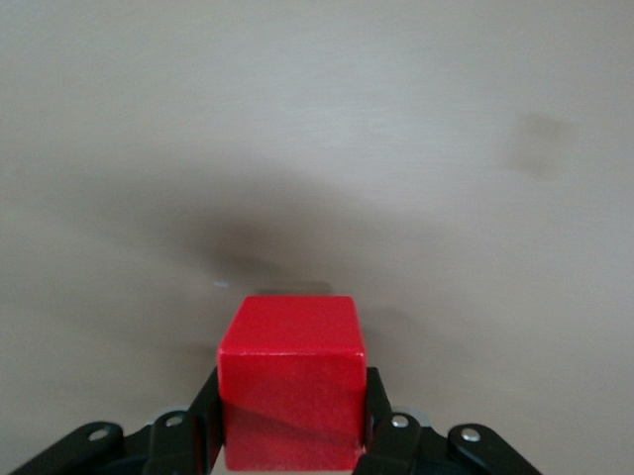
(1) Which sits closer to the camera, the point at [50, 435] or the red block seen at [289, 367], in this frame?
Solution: the red block seen at [289, 367]
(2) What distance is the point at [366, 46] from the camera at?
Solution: 0.161 m
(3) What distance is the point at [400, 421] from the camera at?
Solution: 0.114 m
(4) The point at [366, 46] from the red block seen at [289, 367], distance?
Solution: 0.132 m
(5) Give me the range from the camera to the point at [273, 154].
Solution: 0.170 m
